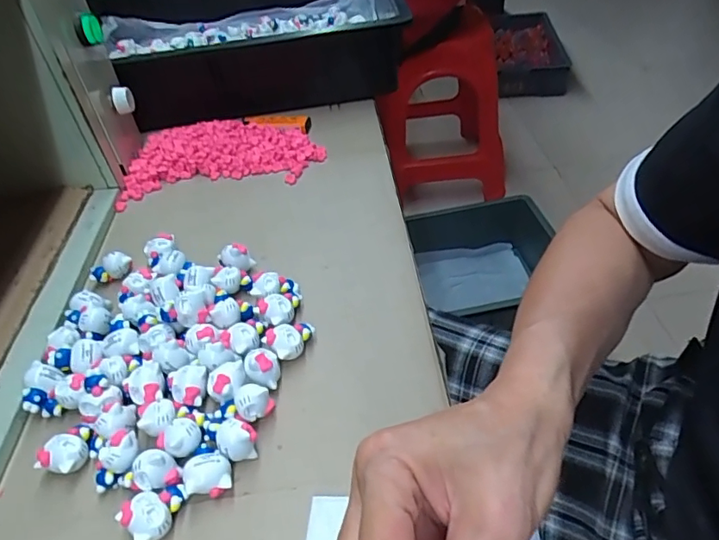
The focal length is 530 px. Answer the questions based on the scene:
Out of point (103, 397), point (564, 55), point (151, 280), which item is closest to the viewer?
point (103, 397)

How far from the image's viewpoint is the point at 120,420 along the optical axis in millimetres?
321

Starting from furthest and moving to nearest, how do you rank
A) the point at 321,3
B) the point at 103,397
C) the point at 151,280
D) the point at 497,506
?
the point at 321,3, the point at 151,280, the point at 103,397, the point at 497,506

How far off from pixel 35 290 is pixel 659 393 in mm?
507

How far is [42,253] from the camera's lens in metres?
0.45

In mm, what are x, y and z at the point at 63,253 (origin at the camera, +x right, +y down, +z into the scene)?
(-258, -15, 461)

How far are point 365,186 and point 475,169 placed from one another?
1.09 m

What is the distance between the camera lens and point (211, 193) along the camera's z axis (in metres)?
0.53

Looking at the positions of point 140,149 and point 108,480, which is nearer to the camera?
point 108,480

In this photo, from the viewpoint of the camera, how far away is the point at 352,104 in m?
0.64

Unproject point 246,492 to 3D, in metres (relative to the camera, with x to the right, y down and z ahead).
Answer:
(-0.064, 0.127, 0.303)

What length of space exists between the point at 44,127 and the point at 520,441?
496 mm

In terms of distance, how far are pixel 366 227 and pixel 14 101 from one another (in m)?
0.34

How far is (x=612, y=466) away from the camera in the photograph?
0.41 metres

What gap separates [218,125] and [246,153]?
60 millimetres

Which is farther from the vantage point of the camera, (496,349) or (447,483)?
(496,349)

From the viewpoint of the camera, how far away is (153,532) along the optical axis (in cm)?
27.7

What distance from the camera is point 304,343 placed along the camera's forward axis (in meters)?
0.37

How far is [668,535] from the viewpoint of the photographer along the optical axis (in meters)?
0.34

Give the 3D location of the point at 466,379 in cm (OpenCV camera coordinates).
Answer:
(10.0, 10.2, 49.4)

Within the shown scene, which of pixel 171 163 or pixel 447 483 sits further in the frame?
pixel 171 163

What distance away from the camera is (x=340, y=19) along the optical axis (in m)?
0.76

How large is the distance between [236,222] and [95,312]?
0.15 metres
